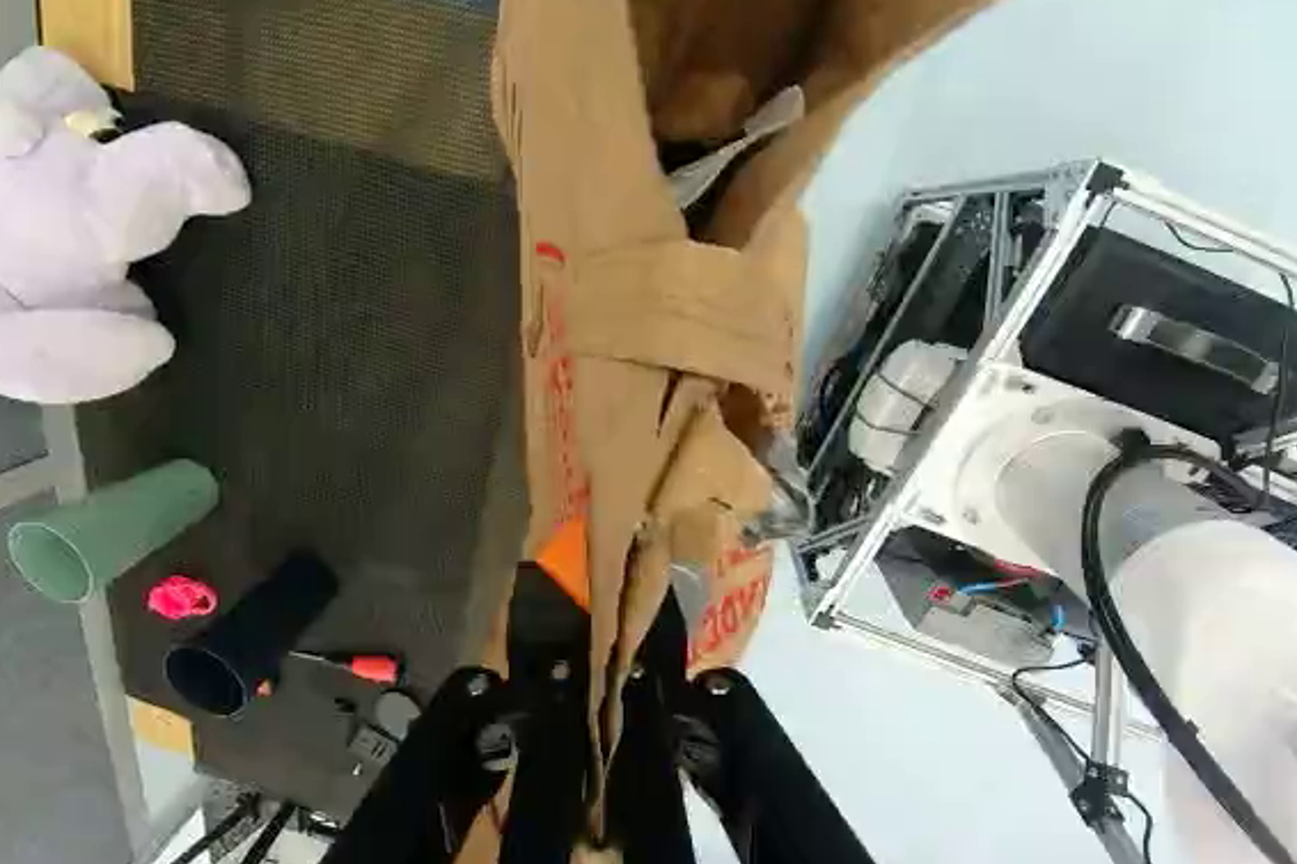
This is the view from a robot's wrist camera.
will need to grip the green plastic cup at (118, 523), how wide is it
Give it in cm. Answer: 8.2
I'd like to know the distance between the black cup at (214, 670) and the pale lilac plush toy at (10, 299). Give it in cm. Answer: 37.2
